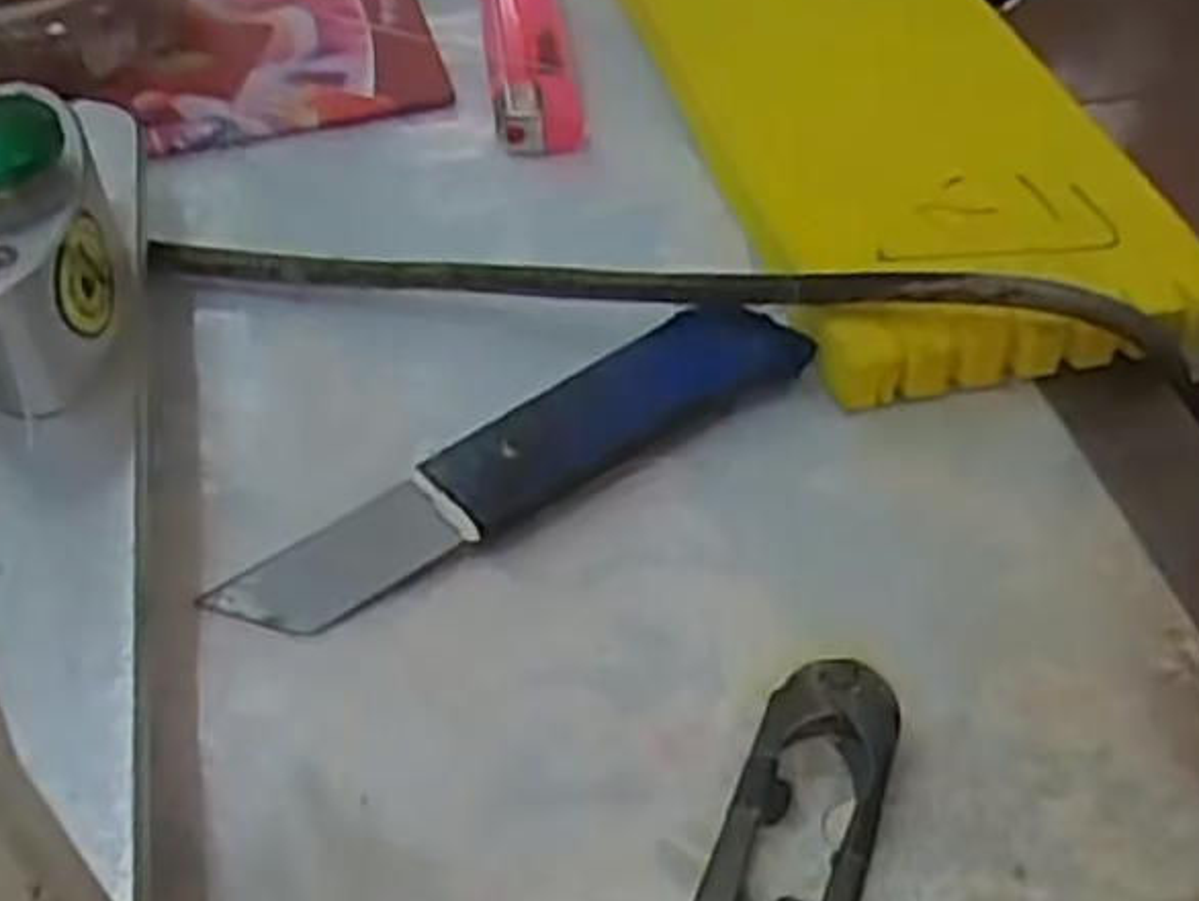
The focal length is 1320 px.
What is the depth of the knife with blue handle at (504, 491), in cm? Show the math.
Edge pixels: (236, 619), (775, 324)
True size ~ 10.5 cm
Size in pixels = sqrt((775 - 236)**2 + (619 - 324)**2) = 614 px
Distance from the camera = focal length * true size / size in pixels = 1320 * 10.5 / 614 = 22.6 cm
